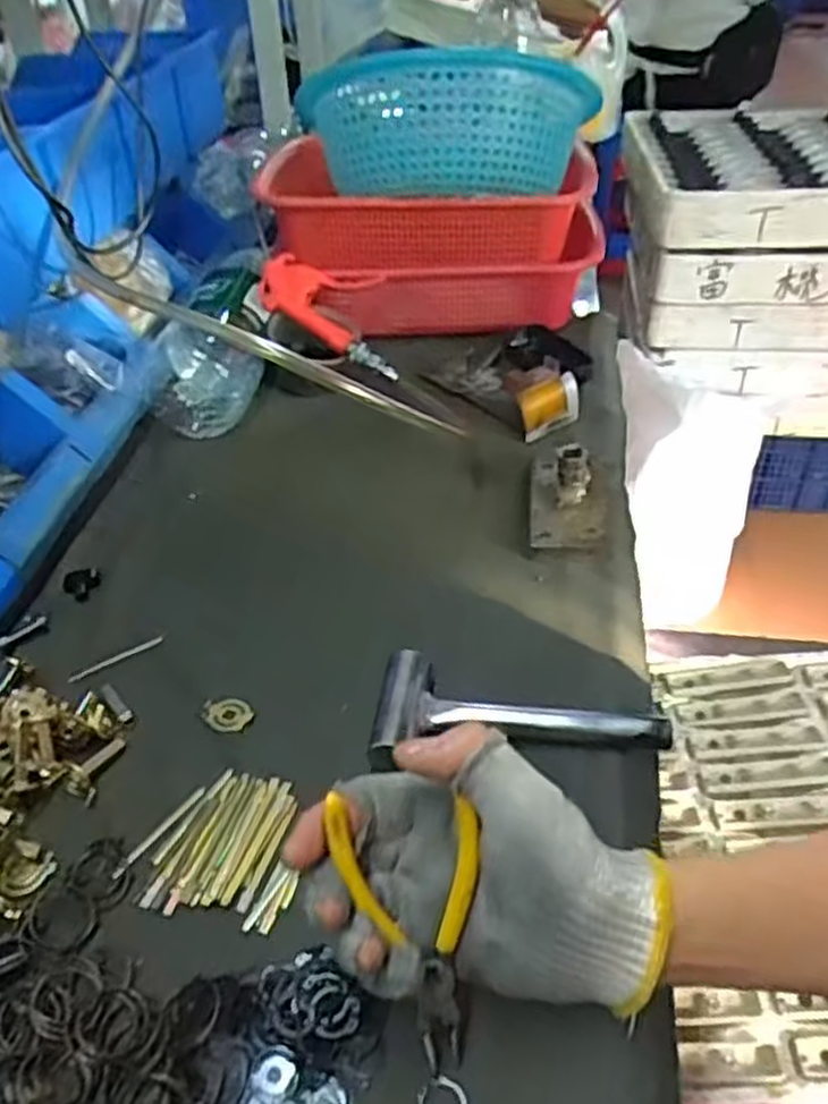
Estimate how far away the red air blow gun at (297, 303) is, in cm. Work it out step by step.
Edges: (261, 287), (399, 376)
Actual size parallel to the image plane ≈ 16.6 cm
Size in pixels = √((399 - 261)² + (376 - 287)²) = 164 px
Focal length ≈ 840 px
Depth = focal length · actual size / size in pixels = 840 · 16.6 / 164 = 85.0 cm
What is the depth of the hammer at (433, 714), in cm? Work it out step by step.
Edges: (368, 747), (671, 724)
Actual size parallel to the image plane ≈ 18.9 cm
Size in pixels = √((671 - 368)² + (747 - 724)²) = 304 px
Depth = focal length · actual size / size in pixels = 840 · 18.9 / 304 = 52.2 cm
